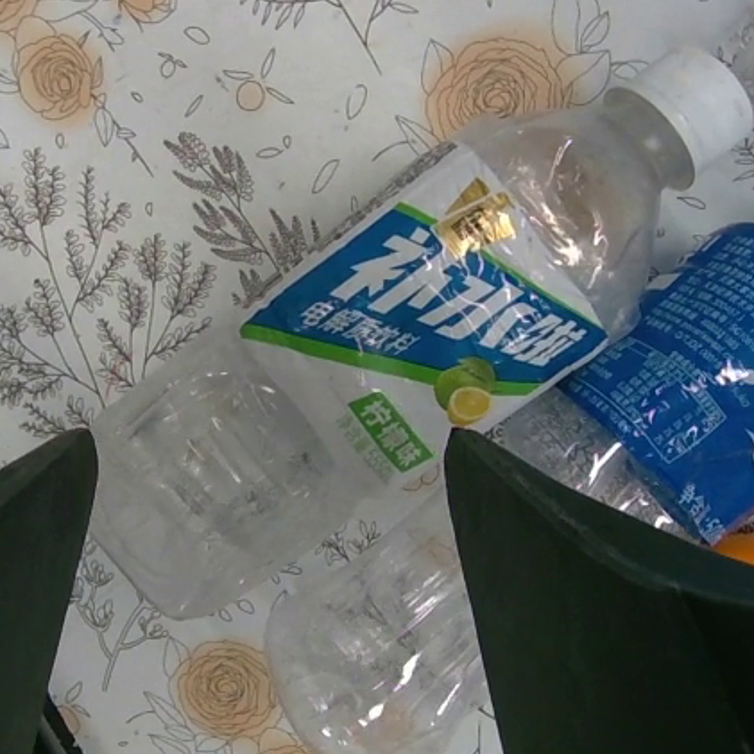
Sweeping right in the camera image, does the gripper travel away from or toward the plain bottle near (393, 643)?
toward
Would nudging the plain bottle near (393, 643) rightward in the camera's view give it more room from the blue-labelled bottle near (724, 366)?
no
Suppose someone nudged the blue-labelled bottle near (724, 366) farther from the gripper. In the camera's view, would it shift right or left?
right
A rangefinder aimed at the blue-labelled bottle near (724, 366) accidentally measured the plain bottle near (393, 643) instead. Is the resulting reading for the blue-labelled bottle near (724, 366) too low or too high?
too high
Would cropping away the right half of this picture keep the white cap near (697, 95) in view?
no
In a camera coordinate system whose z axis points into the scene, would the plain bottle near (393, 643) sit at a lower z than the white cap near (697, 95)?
no
